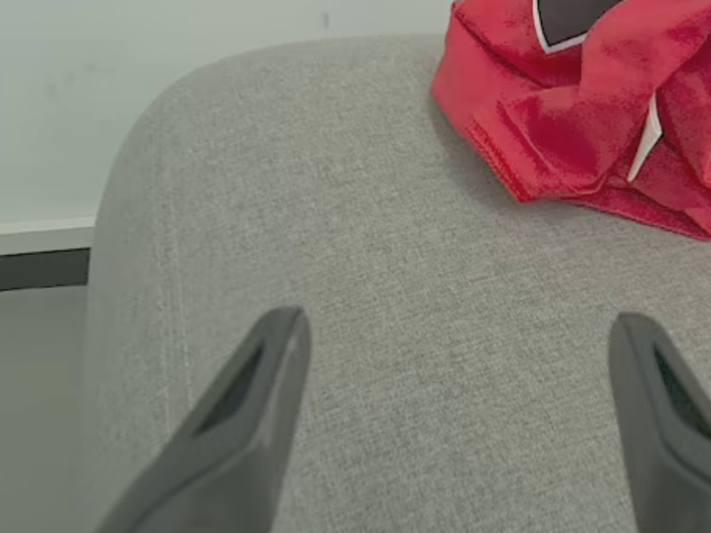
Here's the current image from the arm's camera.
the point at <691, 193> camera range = 242 mm
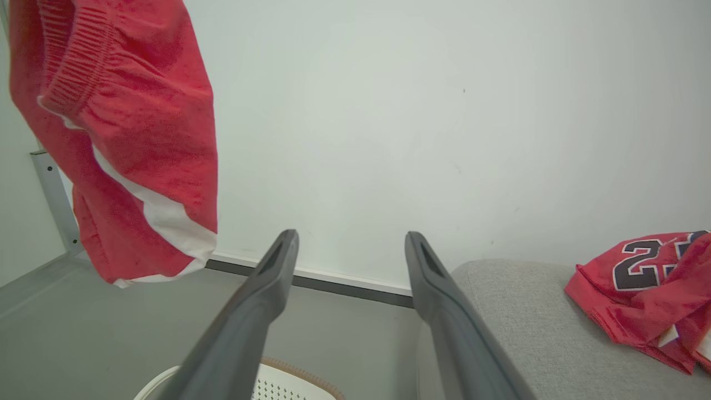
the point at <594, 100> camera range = 515 mm
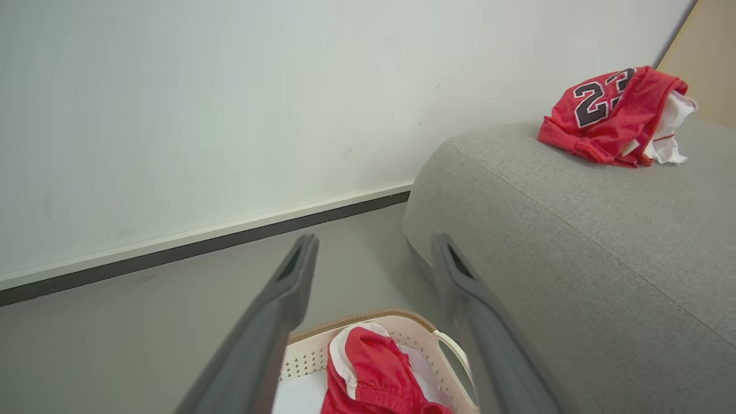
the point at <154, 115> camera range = 447 mm
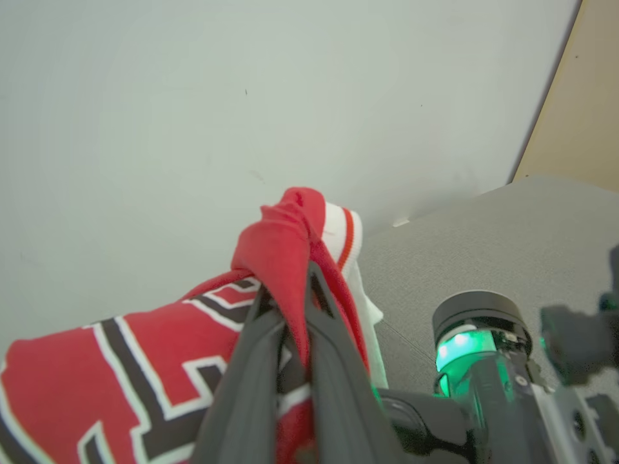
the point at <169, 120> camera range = 513 mm
